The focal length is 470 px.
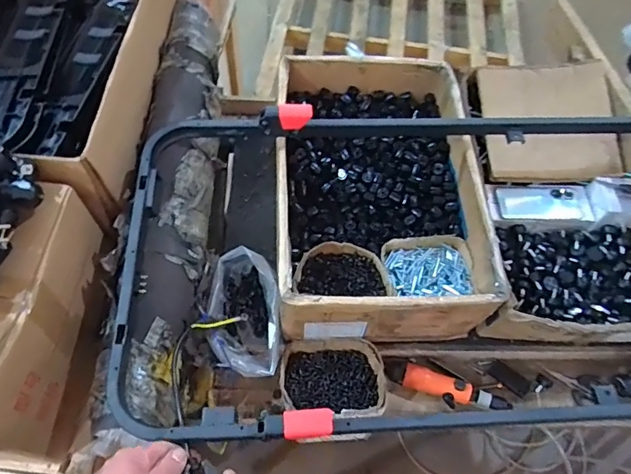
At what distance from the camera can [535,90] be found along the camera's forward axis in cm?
93.5

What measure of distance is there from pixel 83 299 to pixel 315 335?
0.368m

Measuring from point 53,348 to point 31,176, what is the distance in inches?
9.43

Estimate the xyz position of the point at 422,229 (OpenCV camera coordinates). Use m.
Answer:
(0.204, -0.013, 0.901)

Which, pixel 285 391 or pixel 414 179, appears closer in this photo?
pixel 285 391

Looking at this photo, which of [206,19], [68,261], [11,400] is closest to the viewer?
[11,400]

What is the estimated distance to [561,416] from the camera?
0.586m

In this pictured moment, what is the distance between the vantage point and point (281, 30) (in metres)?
2.084

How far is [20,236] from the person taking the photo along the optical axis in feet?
2.069

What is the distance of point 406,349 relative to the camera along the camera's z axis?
2.783 feet

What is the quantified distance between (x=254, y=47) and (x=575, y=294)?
1.795m

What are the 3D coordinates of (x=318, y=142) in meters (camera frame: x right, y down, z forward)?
(0.006, -0.191, 0.952)

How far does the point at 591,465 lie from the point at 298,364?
116.9 centimetres

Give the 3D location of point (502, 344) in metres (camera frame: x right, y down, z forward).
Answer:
(0.349, 0.200, 0.876)

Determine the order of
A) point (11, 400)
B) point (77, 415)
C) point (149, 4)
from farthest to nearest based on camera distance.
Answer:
point (149, 4)
point (77, 415)
point (11, 400)

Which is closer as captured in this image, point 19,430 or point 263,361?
point 19,430

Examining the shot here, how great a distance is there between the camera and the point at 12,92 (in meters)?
0.811

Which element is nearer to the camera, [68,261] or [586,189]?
[68,261]

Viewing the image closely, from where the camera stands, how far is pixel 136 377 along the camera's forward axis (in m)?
0.611

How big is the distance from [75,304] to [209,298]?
7.76 inches

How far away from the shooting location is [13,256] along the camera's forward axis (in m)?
0.623

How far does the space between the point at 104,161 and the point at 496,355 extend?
30.02 inches

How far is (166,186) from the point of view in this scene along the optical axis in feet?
2.496
